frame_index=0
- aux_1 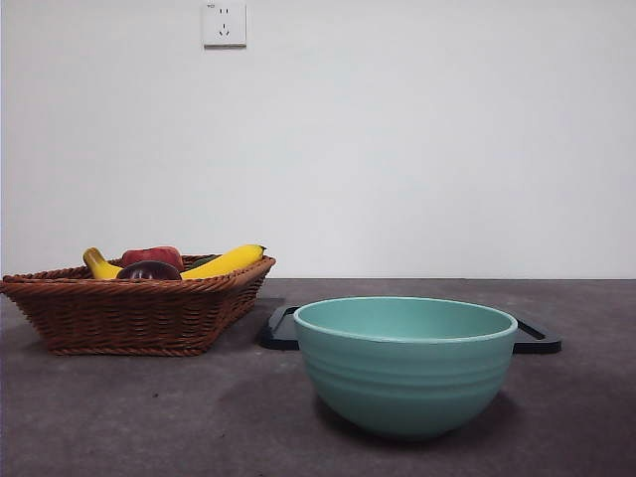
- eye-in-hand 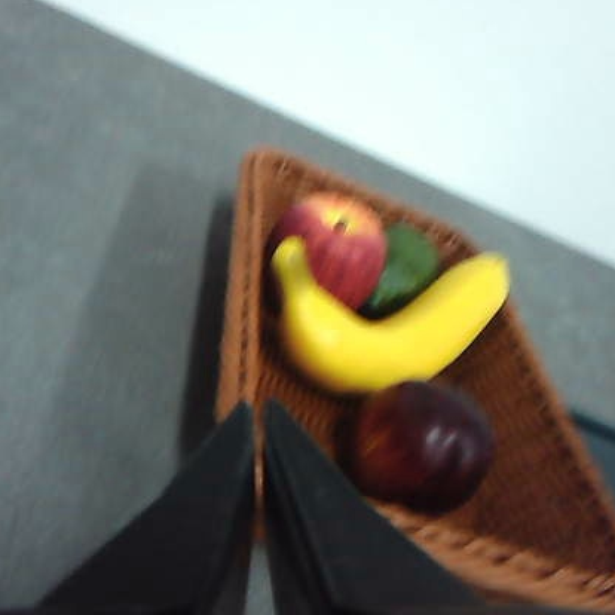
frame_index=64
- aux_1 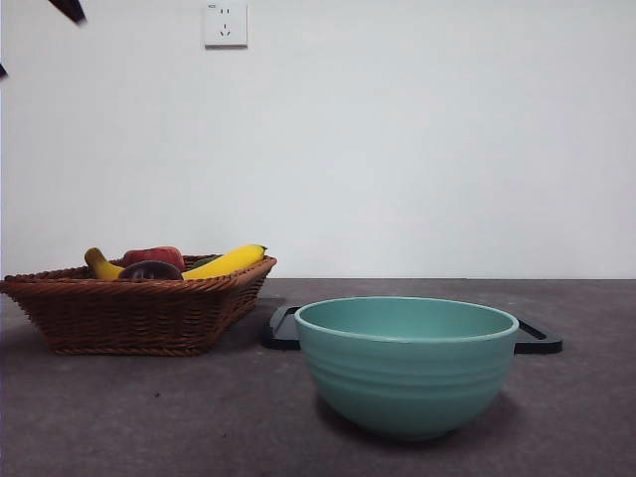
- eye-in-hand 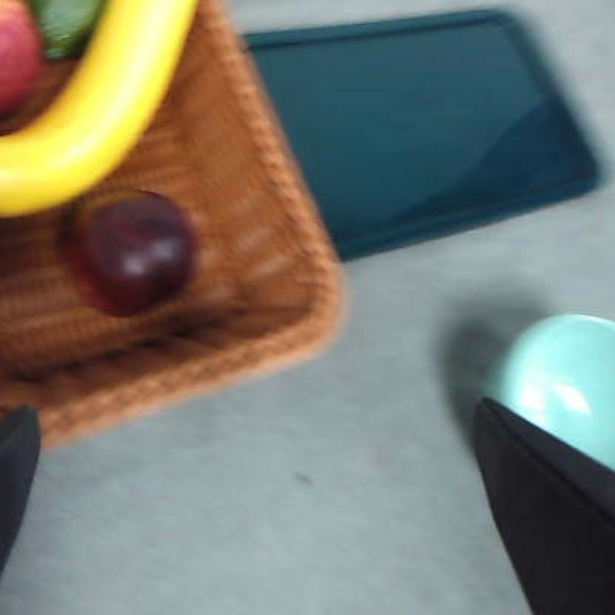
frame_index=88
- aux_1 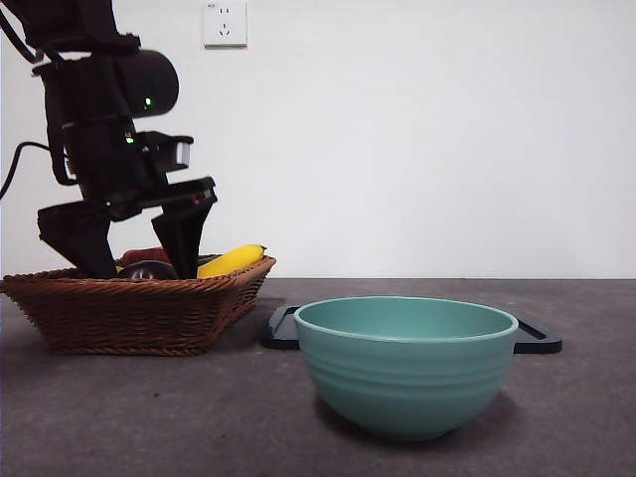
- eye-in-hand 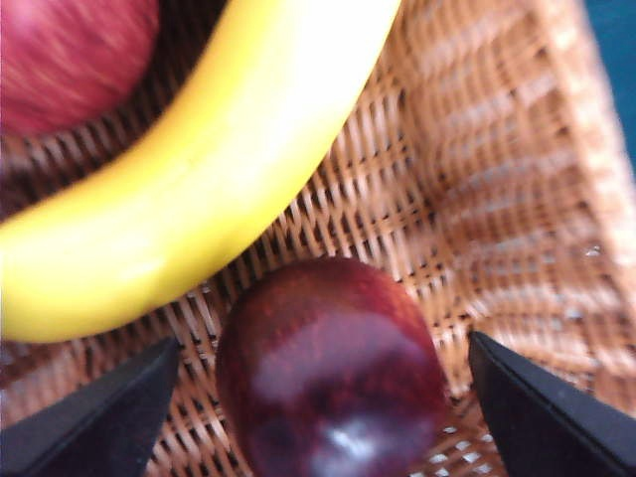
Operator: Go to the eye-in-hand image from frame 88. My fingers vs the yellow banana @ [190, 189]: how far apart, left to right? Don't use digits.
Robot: Four centimetres left
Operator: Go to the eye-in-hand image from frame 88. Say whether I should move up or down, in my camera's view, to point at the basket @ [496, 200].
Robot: Up
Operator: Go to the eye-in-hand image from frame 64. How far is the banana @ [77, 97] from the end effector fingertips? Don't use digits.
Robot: Twenty-five centimetres
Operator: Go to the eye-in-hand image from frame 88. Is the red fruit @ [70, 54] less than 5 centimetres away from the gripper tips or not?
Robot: Nope
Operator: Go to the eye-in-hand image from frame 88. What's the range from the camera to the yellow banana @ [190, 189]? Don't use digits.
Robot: Eleven centimetres
